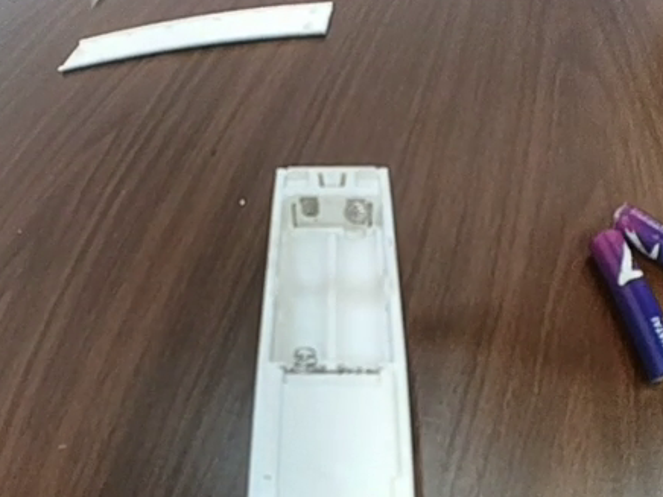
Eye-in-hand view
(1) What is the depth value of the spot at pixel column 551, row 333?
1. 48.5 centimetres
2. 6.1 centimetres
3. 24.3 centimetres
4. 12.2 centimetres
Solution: 4
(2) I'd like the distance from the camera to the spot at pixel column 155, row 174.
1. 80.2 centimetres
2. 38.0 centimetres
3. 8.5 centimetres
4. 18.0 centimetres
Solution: 4
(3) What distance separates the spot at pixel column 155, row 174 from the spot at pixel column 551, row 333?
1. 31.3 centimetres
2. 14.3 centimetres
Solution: 2
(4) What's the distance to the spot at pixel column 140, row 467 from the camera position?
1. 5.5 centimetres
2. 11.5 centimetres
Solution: 2
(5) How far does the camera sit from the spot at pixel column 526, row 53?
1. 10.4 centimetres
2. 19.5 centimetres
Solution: 2
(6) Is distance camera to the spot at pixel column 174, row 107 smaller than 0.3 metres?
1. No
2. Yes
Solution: 2
